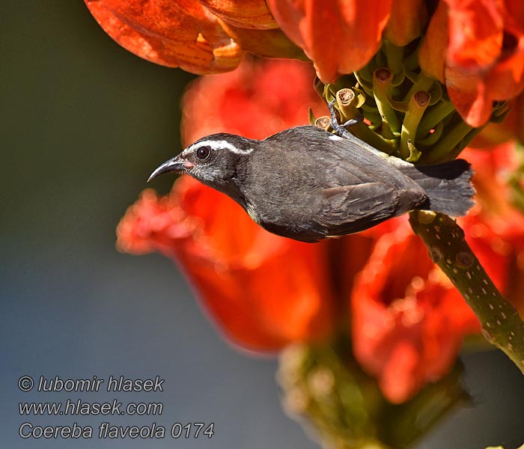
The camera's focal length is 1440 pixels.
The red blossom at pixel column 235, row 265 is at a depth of 55.3 centimeters.
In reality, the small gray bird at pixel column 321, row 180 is 3.3 centimeters wide.
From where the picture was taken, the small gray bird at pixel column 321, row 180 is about 42.9 centimeters away.
